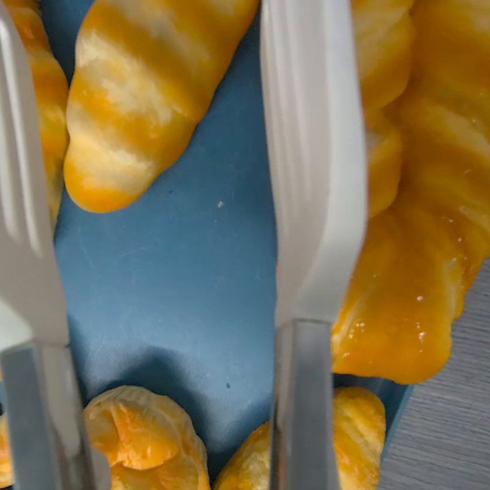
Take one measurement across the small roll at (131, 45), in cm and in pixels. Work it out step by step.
Real size ~ 6.1 cm
Endpoints: (83, 22), (217, 88)
Size in the image = sqrt((217 - 83)**2 + (88 - 22)**2) = 149 px
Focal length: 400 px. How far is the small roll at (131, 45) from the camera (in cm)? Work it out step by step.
Distance from the camera = focal length * real size / size in the image = 400 * 6.1 / 149 = 16.4 cm
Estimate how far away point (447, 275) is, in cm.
15.6
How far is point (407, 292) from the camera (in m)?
0.157
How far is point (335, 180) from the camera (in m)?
0.063
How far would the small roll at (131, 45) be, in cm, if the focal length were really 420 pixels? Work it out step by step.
Distance from the camera = focal length * real size / size in the image = 420 * 6.1 / 149 = 17.2 cm
